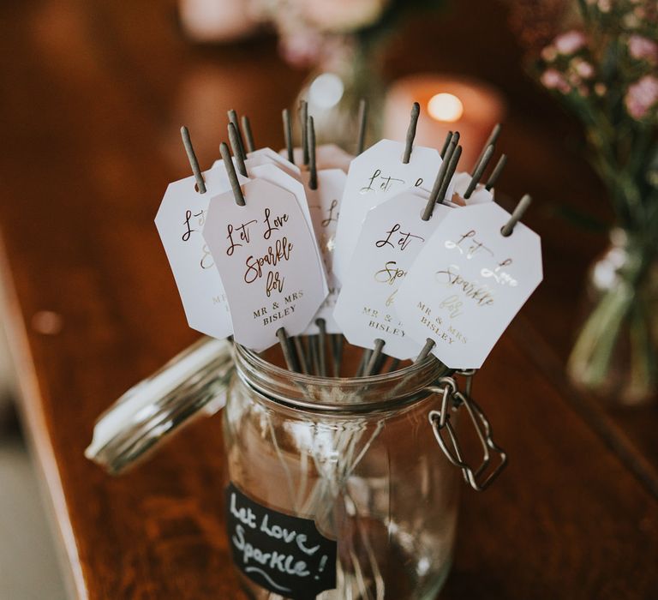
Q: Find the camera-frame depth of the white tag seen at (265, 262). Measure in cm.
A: 46.1 cm.
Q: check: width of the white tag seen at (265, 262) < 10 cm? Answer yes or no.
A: Yes.
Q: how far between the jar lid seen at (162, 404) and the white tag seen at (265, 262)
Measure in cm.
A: 10.5 cm.
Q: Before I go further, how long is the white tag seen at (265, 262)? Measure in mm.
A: 68 mm.
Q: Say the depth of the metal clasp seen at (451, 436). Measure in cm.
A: 46.2 cm.
